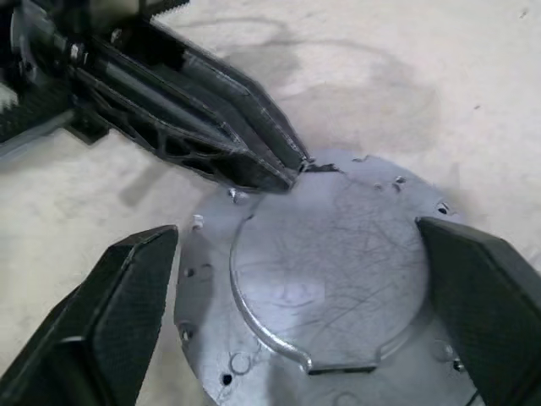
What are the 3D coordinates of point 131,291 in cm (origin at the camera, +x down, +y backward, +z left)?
(1.8, -7.0, 2.8)

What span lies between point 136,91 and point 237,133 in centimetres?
3.2

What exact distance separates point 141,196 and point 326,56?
0.465 ft

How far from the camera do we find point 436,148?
15.6cm

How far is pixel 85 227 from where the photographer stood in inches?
5.85

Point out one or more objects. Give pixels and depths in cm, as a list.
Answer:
- lid [330, 263]: 9.8 cm

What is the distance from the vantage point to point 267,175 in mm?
101

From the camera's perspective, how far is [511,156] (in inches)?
5.80

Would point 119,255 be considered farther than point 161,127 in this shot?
No

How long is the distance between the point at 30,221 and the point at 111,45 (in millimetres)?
99

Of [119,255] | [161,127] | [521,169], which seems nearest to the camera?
[119,255]

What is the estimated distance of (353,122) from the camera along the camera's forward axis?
0.17 metres

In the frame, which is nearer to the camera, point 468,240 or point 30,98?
point 468,240

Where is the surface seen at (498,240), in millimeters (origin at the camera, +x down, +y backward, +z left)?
(8, -73, -52)

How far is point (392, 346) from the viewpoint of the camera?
81 mm

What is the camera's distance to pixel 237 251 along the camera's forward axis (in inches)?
3.70

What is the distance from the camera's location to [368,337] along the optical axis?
8.2cm
